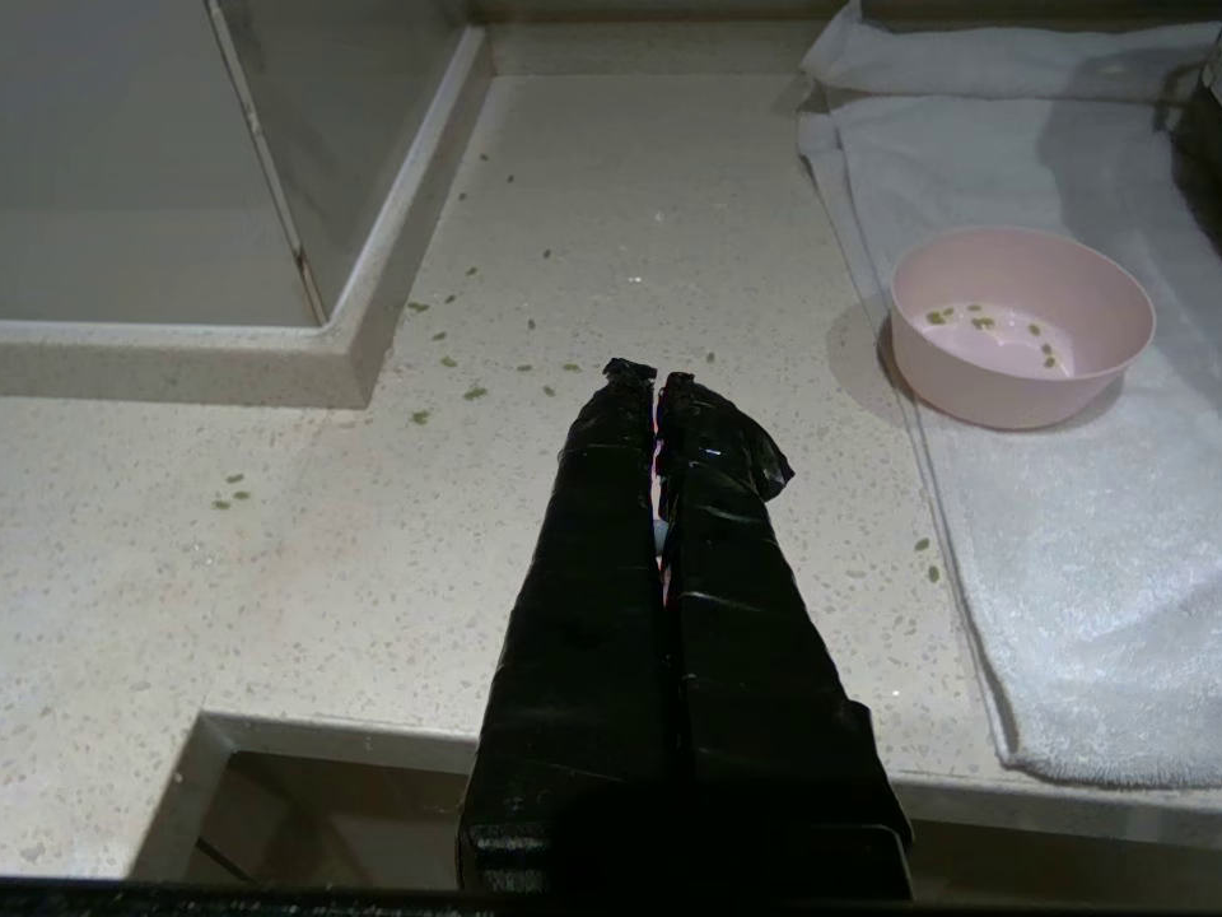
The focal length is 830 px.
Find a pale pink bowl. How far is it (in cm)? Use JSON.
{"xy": [1021, 329], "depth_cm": 45.2}
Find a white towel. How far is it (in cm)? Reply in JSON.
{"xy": [1169, 558], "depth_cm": 35.5}
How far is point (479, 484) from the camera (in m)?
0.41
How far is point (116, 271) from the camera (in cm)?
41.2
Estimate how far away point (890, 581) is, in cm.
36.2
